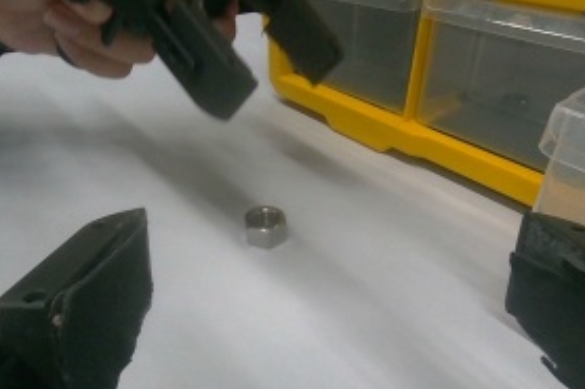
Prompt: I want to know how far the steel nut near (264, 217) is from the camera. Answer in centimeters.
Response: Estimated at 24.0 cm.

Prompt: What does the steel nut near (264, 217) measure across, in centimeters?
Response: Somewhere near 1.9 cm.

